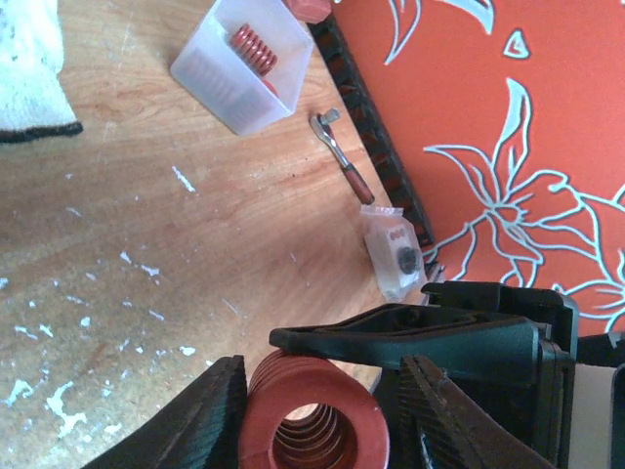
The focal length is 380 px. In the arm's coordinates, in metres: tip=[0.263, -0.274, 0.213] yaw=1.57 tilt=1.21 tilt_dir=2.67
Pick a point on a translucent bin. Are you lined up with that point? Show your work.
Translucent bin: pixel (209, 68)
Spot straight below the gripper: (48, 422)
Gap right in the picture ≈ 0.021 m
Gap up in the picture ≈ 0.286 m
Picture right, in the arm's axes = (cos(yaw), sin(yaw)) = (cos(1.57), sin(1.57)) = (0.001, 1.000)
Picture up, in the arm's axes = (-sin(yaw), cos(yaw)) = (-1.000, 0.001)
Move = gap right × picture right + gap up × picture up = 0.021 × (0.001, 1.000) + 0.286 × (-1.000, 0.001) = (-0.286, 0.021) m
New position = tip + move = (0.263, -0.274) + (-0.286, 0.021) = (-0.023, -0.253) m
Length of the move = √((-0.286)² + 0.021²) = 0.287 m
Lined up (within 0.02 m)? 0.287 ≥ 0.02, so no
